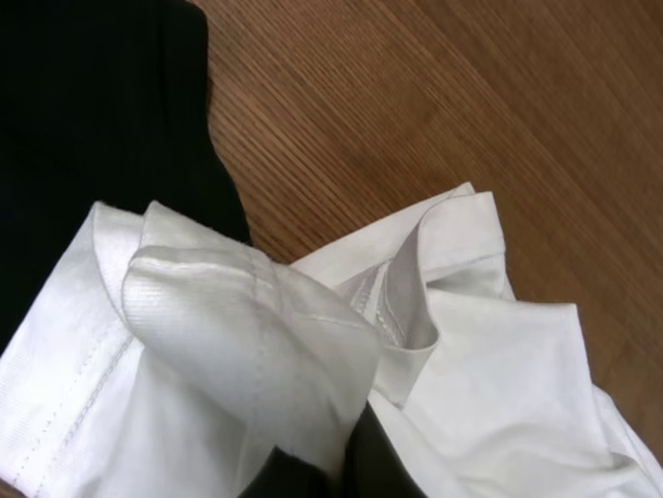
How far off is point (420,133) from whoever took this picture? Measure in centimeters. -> It's 19.6 centimeters away.
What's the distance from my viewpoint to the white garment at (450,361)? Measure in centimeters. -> That's 17.4 centimeters.
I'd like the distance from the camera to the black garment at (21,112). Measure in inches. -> 4.8 inches.
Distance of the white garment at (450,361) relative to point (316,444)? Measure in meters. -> Around 0.115 meters.
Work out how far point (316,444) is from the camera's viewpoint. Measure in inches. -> Around 2.8 inches.
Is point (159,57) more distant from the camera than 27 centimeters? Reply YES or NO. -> NO
